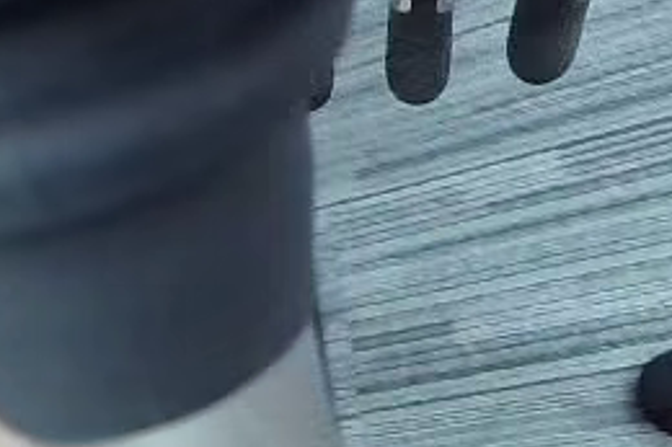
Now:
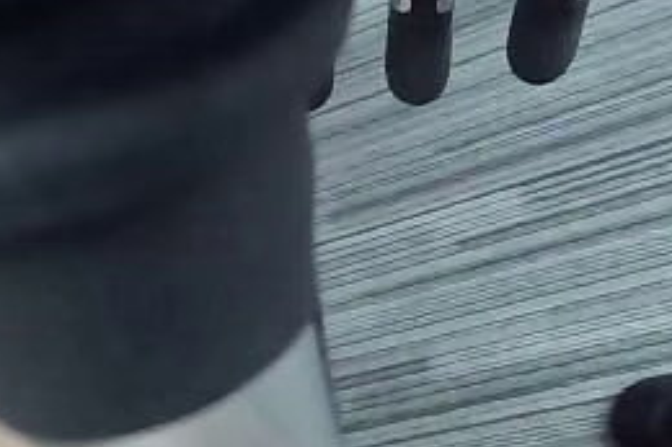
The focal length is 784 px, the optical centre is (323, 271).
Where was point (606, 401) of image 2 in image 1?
[631, 370]
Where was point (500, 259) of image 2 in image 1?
[532, 222]
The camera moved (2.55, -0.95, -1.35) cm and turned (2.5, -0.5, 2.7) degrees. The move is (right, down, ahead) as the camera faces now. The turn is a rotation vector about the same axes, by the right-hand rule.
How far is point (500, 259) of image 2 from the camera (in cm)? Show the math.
Same point in image 1: (532, 222)
Lens distortion: small
Corrected for the turn = (532, 222) rotated by (-2.5, 0.5, -2.7) degrees = (537, 246)
Disparity in x = 537 − 500 = 37 px
Pixels from centre = 537 − 323 = 214 px
Depth = (focal length × move right − pixels from centre × move ahead) ÷ disparity = (784 × 2.55 − 214 × (-1.35)) ÷ 37 = (1999.2 − (-288.9)) ÷ 37 = 2288.1 ÷ 37 = 61.8 cm
